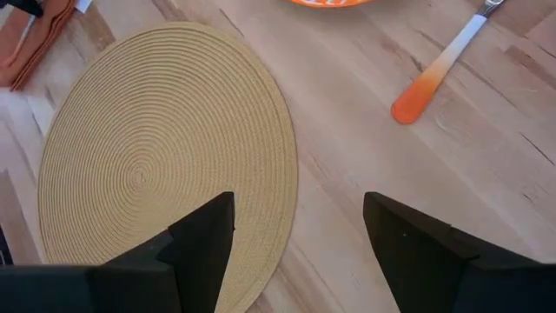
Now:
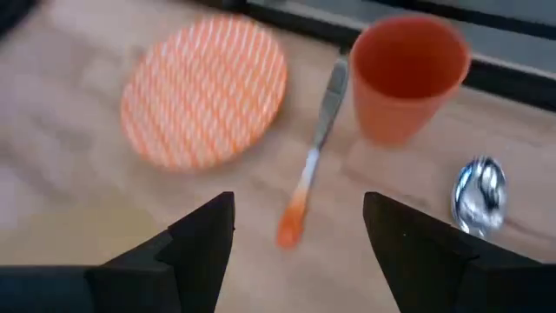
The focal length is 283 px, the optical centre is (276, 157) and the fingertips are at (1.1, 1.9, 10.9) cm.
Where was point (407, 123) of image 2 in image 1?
out of view
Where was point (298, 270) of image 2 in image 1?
[405, 150]
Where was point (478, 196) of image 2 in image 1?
out of view
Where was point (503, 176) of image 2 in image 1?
out of view
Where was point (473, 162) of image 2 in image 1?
out of view
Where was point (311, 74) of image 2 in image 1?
out of view
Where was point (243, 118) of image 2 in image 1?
out of view
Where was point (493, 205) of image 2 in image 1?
out of view
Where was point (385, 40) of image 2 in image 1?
out of view
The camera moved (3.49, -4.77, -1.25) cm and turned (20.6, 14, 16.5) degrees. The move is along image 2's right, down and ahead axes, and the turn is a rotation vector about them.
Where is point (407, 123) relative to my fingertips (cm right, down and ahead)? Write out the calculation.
Match in image 1: out of view, so can't triangulate
Depth ≈ 21.2 cm
Right of the camera = (x - centre x) * depth / focal length = (407 - 276) * 21.2 / 283 = 9.8 cm
Down from the camera = (y - centre y) * depth / focal length = (123 - 157) * 21.2 / 283 = -2.5 cm
From the fingertips = (right, down, depth) - fingertips = (9.8, -2.5, 21.2) - (1.1, 1.9, 10.9) = (8.7, -4.4, 10.3) cm
Is that point where the fingertips would close? no
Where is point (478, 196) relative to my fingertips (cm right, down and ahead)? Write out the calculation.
Match in image 1: out of view, so can't triangulate
Depth ≈ 22.5 cm
Right of the camera ≈ 16.3 cm
Down from the camera ≈ 3.2 cm
From the fingertips = (right, down, depth) - fingertips = (16.3, 3.2, 22.5) - (1.1, 1.9, 10.9) = (15.2, 1.3, 11.6) cm
Is that point where the fingertips would close? no
